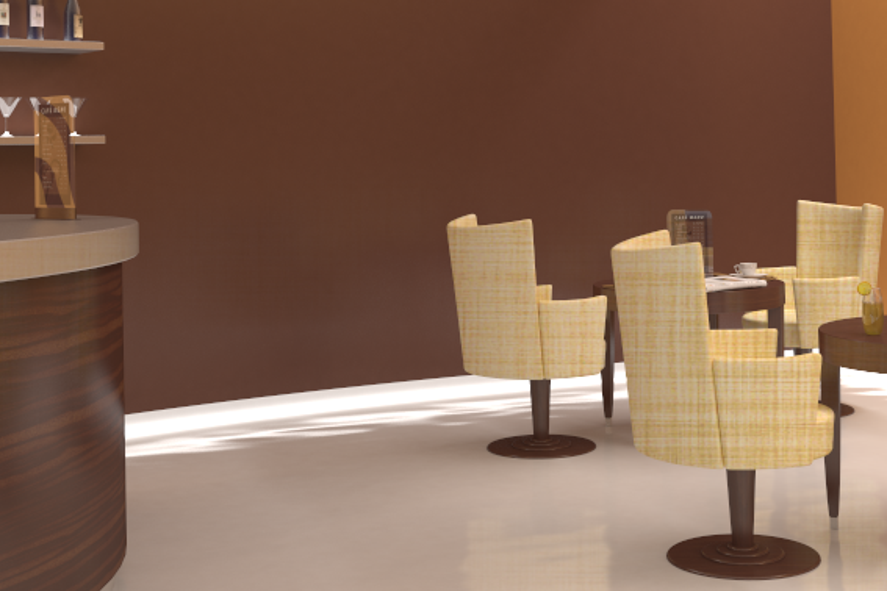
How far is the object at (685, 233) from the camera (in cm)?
641.6
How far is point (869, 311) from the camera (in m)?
4.44
